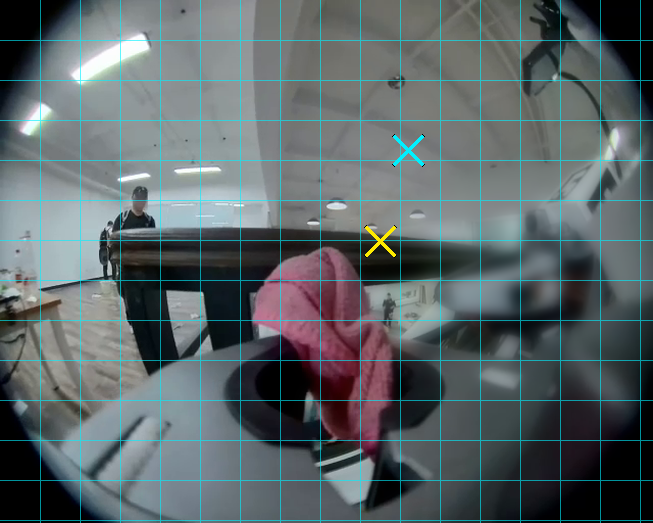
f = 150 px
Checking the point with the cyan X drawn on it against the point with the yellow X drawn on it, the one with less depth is the point with the yellow X drawn on it.
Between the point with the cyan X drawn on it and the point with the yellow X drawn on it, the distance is 4.5m.
